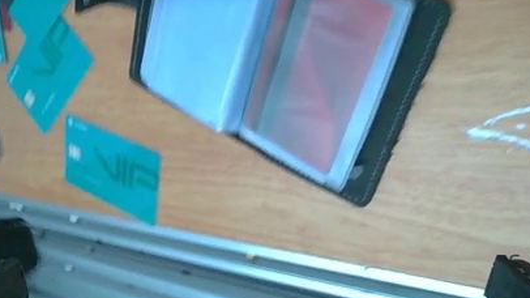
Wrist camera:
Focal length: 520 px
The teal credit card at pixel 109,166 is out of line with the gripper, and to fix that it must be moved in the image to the right.
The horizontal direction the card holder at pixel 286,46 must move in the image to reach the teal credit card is left.
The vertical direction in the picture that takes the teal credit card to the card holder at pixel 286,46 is up.
